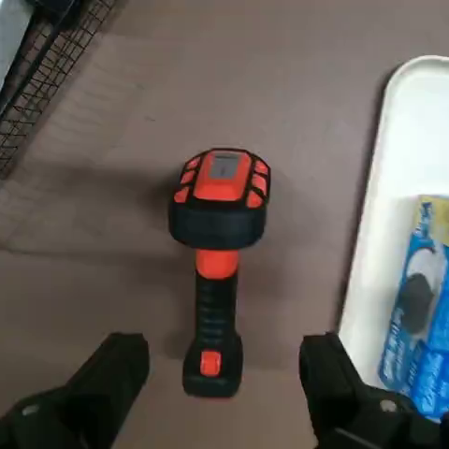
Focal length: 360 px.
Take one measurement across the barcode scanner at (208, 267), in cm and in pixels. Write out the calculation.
Real size ≈ 19.6 cm
Endpoints: (189, 394), (227, 149)
Apparent size = sqrt((227 - 189)^2 + (394 - 149)^2) = 248 px
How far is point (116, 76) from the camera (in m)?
0.311
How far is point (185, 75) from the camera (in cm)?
30.8
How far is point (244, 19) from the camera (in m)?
0.299
